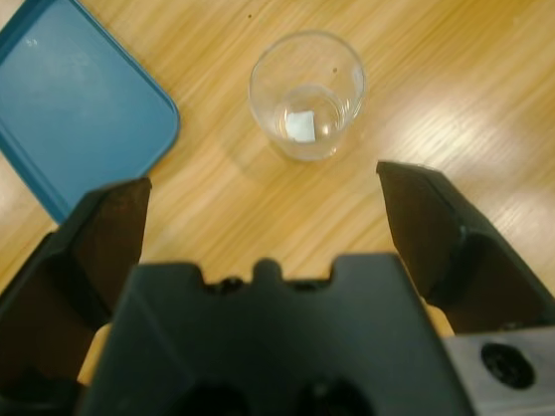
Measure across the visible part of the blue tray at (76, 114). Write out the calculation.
Actual size: about 17.4 cm
Opposite edges: (7, 158), (125, 50)
Size in pixels = sqrt((125 - 7)^2 + (158 - 50)^2) = 160 px
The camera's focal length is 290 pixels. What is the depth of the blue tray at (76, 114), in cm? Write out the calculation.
Depth = focal length * actual size / size in pixels = 290 * 17.4 / 160 = 31.5 cm
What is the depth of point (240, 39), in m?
0.278
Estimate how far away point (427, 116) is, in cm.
24.7
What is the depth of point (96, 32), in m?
0.305
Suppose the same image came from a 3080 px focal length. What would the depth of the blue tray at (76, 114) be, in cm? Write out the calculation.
Depth = focal length * actual size / size in pixels = 3080 * 17.4 / 160 = 334.9 cm
